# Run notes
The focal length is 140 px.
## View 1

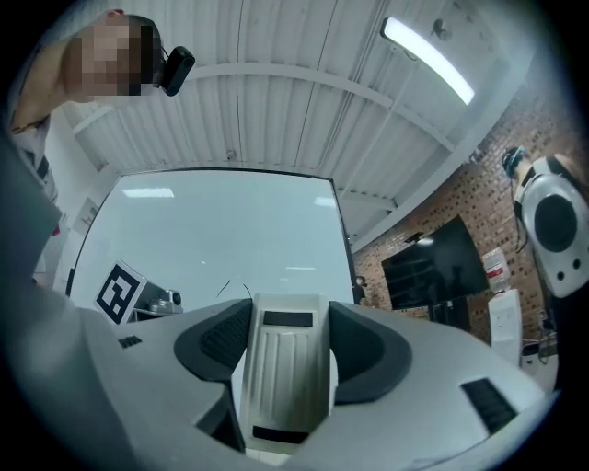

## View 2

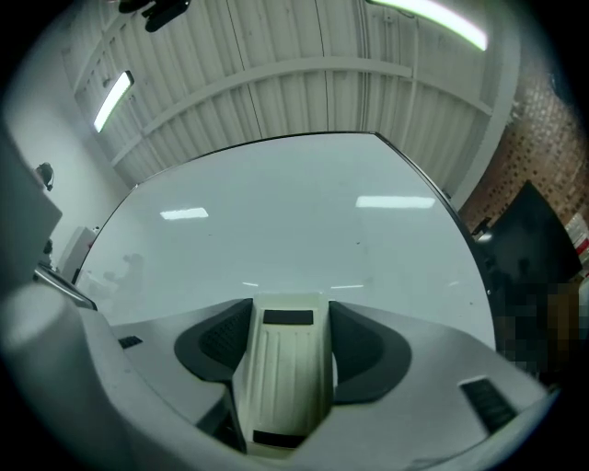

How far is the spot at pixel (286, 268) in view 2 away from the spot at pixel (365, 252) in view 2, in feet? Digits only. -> 0.3
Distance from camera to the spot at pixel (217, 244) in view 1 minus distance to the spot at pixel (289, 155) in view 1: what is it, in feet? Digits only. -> -4.0
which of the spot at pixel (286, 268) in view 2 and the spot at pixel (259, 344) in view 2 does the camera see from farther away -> spot at pixel (286, 268) in view 2
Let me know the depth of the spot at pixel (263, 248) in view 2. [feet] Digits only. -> 0.5
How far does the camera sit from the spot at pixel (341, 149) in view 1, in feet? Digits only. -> 4.9
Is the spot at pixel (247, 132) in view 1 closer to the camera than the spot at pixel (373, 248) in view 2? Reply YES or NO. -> NO.
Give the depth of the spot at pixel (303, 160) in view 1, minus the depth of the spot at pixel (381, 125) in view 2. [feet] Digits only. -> 2.0
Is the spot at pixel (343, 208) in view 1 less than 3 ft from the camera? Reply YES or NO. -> NO.
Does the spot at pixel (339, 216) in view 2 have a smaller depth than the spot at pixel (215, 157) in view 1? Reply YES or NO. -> YES.
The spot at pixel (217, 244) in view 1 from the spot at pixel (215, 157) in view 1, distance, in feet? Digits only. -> 5.7
